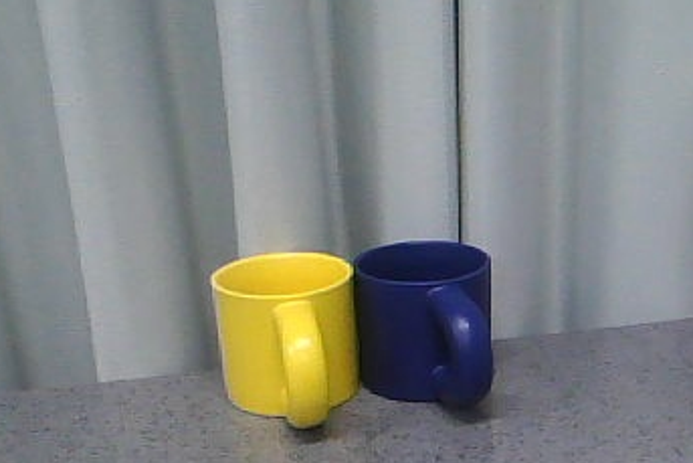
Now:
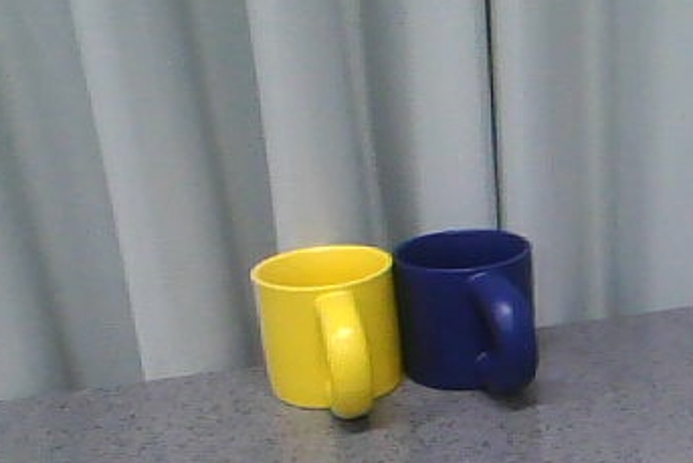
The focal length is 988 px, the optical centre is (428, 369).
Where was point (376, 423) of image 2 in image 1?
[331, 433]
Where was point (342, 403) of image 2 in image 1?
[297, 412]
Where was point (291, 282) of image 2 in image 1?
[251, 289]
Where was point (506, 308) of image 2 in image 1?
[463, 322]
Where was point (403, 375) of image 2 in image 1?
[359, 385]
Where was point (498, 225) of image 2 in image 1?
[458, 238]
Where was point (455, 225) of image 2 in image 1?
[416, 236]
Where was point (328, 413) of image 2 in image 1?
[283, 421]
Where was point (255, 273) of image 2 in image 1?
[215, 279]
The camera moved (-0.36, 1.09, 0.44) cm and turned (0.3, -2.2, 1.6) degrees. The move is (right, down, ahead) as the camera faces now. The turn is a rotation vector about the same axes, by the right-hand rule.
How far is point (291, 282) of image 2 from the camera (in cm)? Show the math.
In image 1: (251, 289)
Lens distortion: small
Without the rotation = (251, 289) rotated by (-0.3, 2.2, -1.6) degrees = (288, 299)
Disparity in y = 299 − 282 = 17 px
Pixels from centre = 299 − 369 = -70 px
Depth = (focal length × move down − pixels from centre × move ahead) / disparity = (988 × 1.09 − (-70) × 0.44) / 17 = (1076.92 − (-30.8)) / 17 = 1107.72 / 17 = 65.2 cm
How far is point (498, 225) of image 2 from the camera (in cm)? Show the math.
In image 1: (458, 238)
Lens distortion: small
Without the rotation = (458, 238) rotated by (-0.3, 2.2, -1.6) degrees = (492, 242)
Disparity in y = 242 − 225 = 17 px
Pixels from centre = 242 − 369 = -127 px
Depth = (focal length × move down − pixels from centre × move ahead) / disparity = (988 × 1.09 − (-127) × 0.44) / 17 = (1076.92 − (-55.88)) / 17 = 1132.8 / 17 = 66.6 cm
